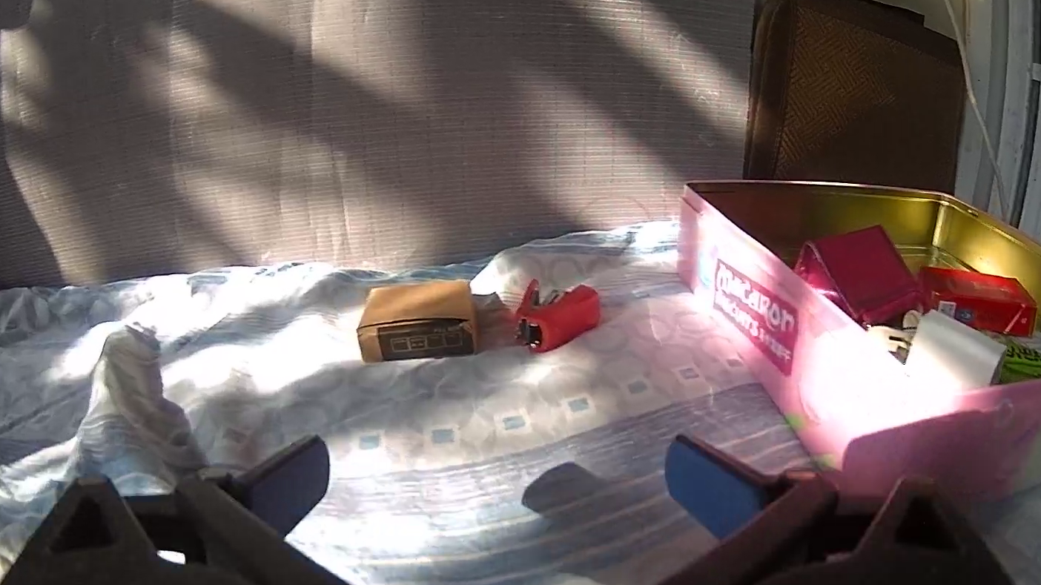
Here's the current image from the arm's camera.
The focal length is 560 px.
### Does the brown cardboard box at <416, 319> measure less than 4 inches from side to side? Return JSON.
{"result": true}

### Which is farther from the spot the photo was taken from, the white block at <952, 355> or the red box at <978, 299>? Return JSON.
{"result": "red box"}

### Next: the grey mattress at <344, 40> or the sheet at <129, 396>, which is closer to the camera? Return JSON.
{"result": "sheet"}

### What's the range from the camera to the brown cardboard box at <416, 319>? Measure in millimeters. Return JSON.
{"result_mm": 298}

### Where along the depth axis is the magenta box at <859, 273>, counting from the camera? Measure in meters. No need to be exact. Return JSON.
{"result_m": 0.31}

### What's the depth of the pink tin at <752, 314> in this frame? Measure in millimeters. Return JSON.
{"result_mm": 278}

